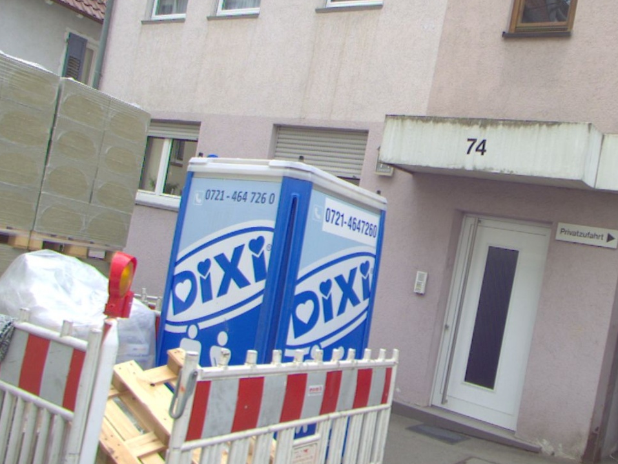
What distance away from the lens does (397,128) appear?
6.77 metres

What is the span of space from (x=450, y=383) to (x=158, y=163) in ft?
21.0

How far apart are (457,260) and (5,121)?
174 inches

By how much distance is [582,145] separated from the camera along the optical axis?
17.7 feet

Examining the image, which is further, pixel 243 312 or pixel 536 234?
pixel 536 234

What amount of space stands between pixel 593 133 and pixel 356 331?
8.92 feet

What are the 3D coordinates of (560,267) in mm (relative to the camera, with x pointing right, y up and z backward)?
(2517, -333, -6074)

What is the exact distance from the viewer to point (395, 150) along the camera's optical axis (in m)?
6.76

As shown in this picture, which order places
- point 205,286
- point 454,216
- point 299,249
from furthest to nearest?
point 454,216
point 205,286
point 299,249

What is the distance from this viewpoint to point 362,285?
4.86 m

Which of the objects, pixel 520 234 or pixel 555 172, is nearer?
pixel 555 172

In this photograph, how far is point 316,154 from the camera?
334 inches

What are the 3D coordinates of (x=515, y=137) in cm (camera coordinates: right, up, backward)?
(193, 86, -582)

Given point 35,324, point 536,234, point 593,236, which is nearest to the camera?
point 35,324

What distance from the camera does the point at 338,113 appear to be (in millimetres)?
8237

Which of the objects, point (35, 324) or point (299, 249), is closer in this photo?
point (35, 324)

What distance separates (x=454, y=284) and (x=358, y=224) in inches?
103

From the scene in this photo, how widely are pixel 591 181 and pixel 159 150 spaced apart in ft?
24.4

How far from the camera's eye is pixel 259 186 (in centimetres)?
453

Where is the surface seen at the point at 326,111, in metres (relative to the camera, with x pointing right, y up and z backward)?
(0.25, 1.48, -8.34)

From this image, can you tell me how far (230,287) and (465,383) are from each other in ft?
11.3

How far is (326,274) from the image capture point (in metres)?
4.52

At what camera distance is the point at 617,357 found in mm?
5626
